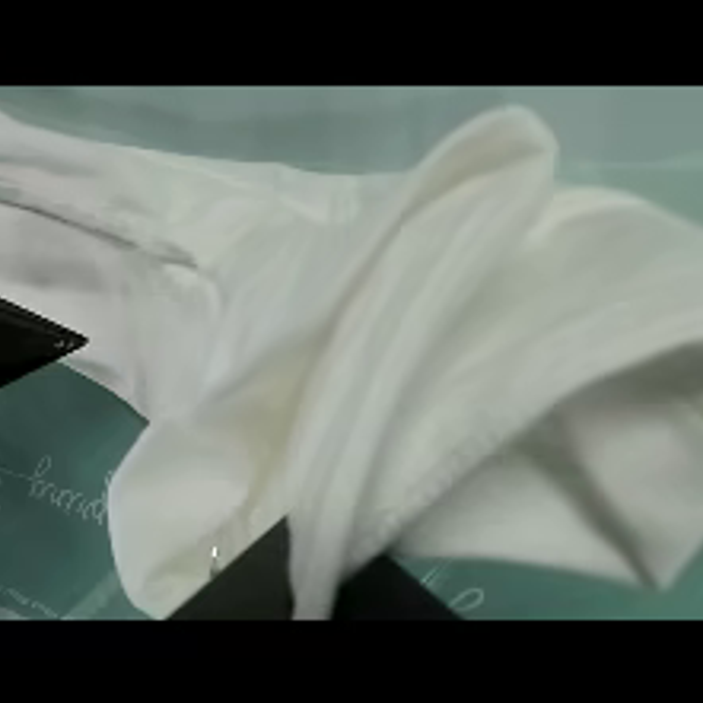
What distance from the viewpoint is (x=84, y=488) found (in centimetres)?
50.4

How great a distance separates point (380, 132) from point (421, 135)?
0.78 inches

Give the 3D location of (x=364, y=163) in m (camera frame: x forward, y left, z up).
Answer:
(0.334, -0.005, 0.084)

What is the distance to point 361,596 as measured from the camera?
0.139 m

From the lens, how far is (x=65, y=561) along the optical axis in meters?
0.540

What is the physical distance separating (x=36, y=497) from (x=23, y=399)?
0.081 metres

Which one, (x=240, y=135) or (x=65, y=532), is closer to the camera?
(x=240, y=135)

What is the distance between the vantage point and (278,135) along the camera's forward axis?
0.347 m

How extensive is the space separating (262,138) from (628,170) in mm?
165

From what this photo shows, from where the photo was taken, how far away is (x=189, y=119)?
0.370 meters

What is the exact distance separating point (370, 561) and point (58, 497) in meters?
0.431

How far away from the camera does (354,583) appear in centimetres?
14.4

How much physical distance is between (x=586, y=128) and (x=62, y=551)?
0.465 meters

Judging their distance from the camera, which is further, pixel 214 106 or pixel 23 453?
pixel 23 453

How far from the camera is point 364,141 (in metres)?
0.327

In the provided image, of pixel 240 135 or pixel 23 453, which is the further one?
pixel 23 453

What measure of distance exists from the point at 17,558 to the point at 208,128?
0.394 meters

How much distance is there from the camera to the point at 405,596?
0.139 m

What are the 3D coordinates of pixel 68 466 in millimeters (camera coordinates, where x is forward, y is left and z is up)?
(506, 202, -82)

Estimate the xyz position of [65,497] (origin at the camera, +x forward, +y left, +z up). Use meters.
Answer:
(0.518, 0.210, -0.107)

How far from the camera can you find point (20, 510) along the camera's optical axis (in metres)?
0.546
